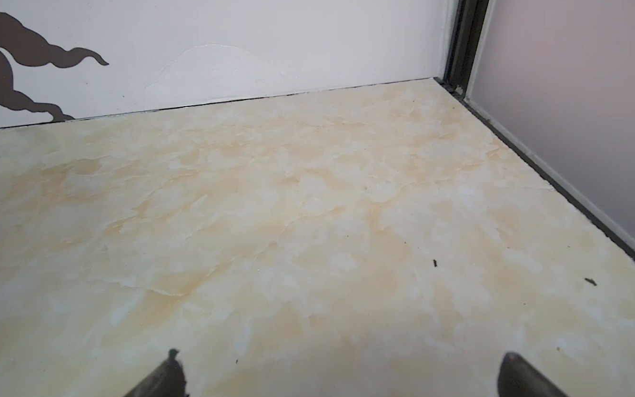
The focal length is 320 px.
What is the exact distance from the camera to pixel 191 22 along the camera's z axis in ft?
1.36

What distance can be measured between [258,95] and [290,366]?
376mm

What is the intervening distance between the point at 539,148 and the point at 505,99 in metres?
0.08

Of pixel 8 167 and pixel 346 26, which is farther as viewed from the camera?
pixel 346 26

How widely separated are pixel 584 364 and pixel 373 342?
0.12m

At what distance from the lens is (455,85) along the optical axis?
481mm

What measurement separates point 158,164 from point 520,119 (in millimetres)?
414

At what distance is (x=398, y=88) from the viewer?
0.43 m

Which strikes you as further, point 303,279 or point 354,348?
point 303,279

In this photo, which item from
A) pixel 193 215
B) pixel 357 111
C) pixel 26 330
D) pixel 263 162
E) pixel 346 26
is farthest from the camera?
pixel 346 26

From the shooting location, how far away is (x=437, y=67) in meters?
0.49

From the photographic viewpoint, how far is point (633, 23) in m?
0.24

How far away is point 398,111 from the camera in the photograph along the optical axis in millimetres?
389

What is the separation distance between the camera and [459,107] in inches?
15.16

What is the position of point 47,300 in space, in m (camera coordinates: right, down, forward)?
(-0.178, 0.064, 0.228)

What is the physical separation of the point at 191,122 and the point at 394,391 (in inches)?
13.56

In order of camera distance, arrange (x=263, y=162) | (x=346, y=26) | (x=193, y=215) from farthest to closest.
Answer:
1. (x=346, y=26)
2. (x=263, y=162)
3. (x=193, y=215)

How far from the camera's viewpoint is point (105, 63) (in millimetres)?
424

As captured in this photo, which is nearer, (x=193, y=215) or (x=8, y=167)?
(x=193, y=215)

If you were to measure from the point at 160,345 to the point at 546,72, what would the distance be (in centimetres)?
42.2

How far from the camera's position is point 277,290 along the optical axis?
8.70 inches

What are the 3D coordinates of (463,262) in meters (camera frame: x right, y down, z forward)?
(0.106, 0.043, 0.225)

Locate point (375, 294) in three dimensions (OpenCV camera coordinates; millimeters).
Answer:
(39, 60, 213)
